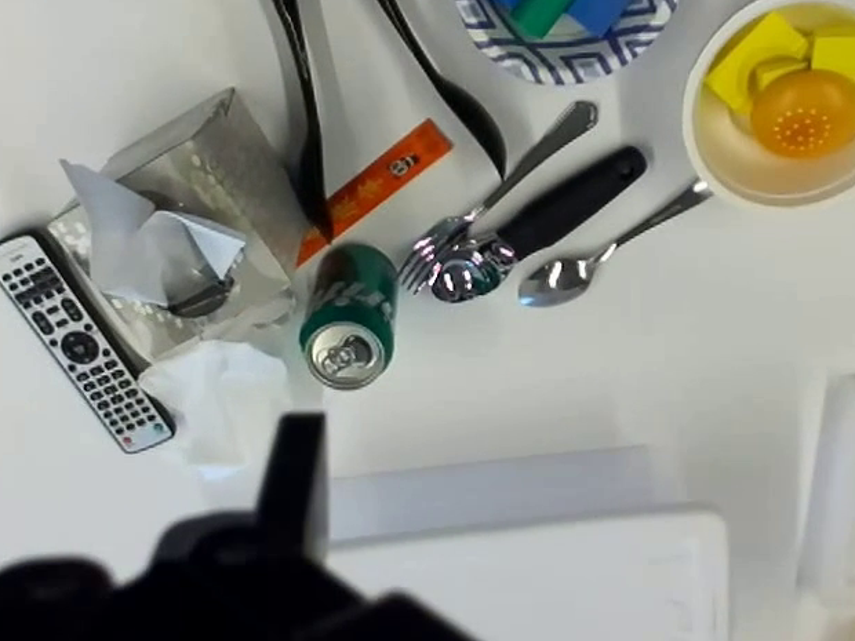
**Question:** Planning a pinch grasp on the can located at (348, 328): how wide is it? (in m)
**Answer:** 0.062

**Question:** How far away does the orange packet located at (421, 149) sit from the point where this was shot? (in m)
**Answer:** 0.741

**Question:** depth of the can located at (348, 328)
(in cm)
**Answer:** 67.6

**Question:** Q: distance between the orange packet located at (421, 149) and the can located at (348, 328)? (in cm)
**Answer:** 15.5

